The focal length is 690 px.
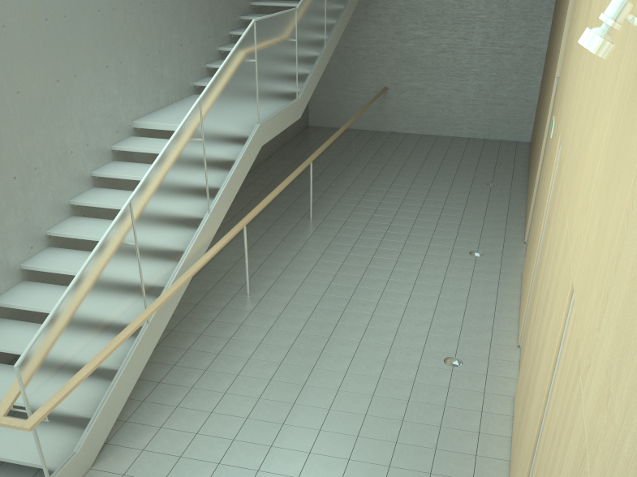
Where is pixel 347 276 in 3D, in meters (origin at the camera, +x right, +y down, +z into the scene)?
(0.36, 0.46, 8.56)

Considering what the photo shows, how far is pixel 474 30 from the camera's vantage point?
1469 centimetres

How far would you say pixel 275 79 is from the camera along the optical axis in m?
8.79

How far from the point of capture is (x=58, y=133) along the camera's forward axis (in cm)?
731

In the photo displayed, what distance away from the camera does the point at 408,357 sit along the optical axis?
22.0 ft

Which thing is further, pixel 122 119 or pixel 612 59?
pixel 122 119

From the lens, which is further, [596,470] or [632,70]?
[632,70]

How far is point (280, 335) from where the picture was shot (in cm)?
711

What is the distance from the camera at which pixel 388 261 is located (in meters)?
9.01

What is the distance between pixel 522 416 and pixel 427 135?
36.7 feet

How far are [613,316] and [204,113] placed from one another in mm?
5277

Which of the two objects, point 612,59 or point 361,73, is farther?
point 361,73

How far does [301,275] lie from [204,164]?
215cm

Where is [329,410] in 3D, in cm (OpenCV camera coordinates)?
(9, 146, 583)

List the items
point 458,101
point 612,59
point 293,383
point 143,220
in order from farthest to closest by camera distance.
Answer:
point 458,101
point 293,383
point 143,220
point 612,59

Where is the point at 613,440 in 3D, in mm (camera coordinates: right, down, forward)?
(792, 526, 1769)

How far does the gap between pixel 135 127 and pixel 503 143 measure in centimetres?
858

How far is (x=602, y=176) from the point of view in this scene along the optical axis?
3022mm

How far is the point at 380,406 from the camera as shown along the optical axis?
5.89 m

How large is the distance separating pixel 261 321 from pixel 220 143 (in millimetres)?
1795

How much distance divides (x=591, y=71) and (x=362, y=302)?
13.0 ft

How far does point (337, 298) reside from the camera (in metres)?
7.95

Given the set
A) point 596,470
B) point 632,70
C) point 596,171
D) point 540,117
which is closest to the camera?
point 596,470
